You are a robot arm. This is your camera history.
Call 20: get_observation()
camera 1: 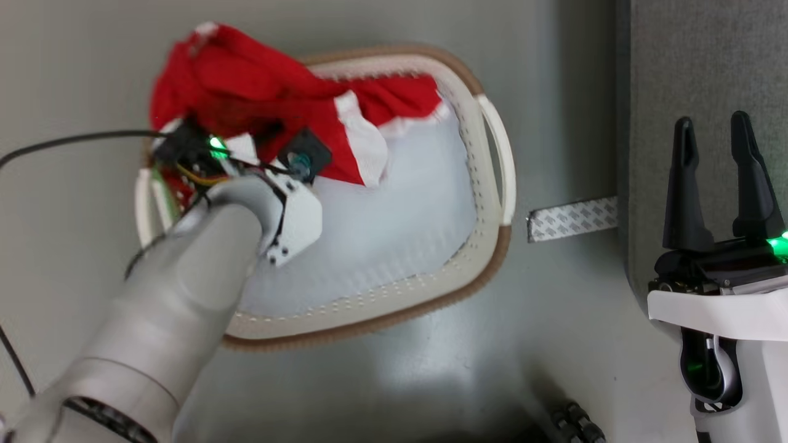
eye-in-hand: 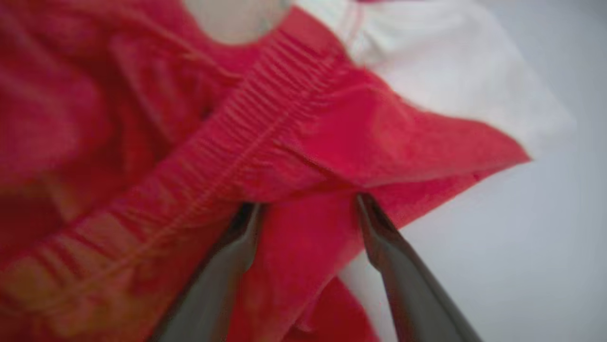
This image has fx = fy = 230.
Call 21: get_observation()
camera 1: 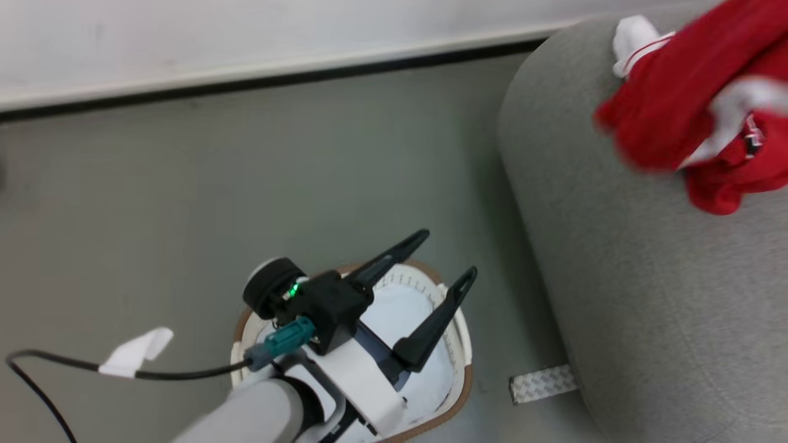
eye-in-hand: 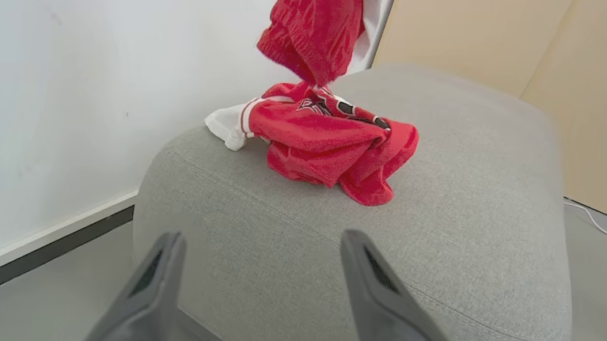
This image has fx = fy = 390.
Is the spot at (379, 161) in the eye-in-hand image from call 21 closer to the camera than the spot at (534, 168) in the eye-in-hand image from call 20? no
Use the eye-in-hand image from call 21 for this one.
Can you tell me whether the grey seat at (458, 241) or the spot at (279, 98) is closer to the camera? the grey seat at (458, 241)
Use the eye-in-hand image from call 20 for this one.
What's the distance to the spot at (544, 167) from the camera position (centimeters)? 13cm
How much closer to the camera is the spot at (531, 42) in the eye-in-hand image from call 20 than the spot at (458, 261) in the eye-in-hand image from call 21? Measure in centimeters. 30cm
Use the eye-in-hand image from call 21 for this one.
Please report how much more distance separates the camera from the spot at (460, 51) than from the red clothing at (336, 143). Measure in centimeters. 124cm
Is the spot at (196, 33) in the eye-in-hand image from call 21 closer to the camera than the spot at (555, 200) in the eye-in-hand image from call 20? no
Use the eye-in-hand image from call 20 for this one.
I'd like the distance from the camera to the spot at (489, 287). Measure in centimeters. 13cm
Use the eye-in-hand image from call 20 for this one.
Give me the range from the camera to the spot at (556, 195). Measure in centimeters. 13cm
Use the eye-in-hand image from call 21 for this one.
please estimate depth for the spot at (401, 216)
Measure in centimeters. 46cm
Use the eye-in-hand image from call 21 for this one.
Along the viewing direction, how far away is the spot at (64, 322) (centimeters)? 58cm
